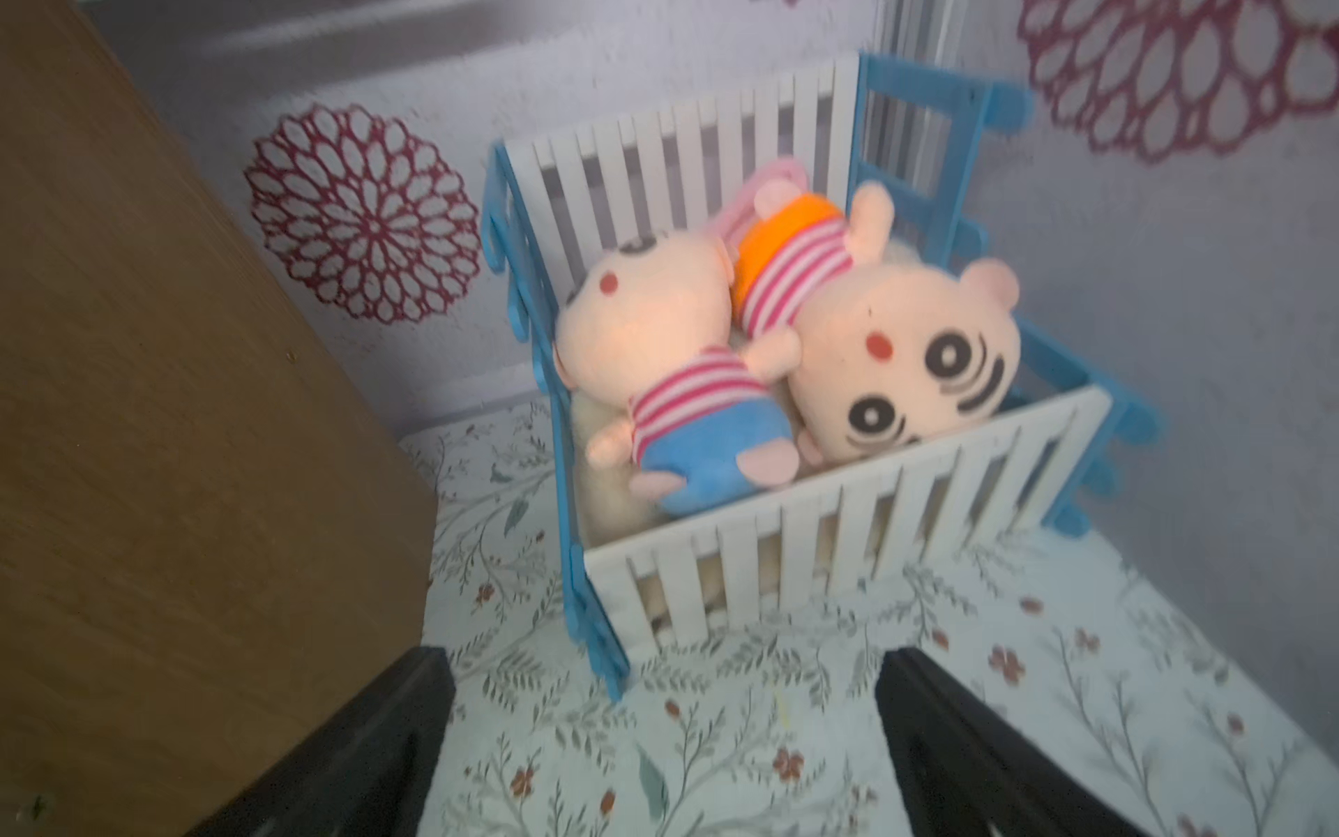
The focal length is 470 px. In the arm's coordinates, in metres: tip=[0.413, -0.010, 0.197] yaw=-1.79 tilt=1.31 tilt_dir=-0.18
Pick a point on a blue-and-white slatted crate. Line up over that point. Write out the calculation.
Blue-and-white slatted crate: at (833, 529)
Spot straight below the gripper: below the picture
Error right in the picture ≈ 0.073 m
Error up in the picture ≈ 0.114 m
Picture right, in the arm's axes = (cos(yaw), sin(yaw)) = (cos(-1.79), sin(-1.79)) = (-0.217, -0.976)
Picture up, in the arm's axes = (-sin(yaw), cos(yaw)) = (0.976, -0.217)
Move = error right × picture right + error up × picture up = 0.073 × (-0.217, -0.976) + 0.114 × (0.976, -0.217) = (0.095, -0.096) m
Target = tip + move = (0.413, -0.010) + (0.095, -0.096) = (0.508, -0.106) m
Distance to move = √(0.095² + (-0.096)²) = 0.135 m
Lined up already (within 0.02 m)? 0.135 ≥ 0.02, so no
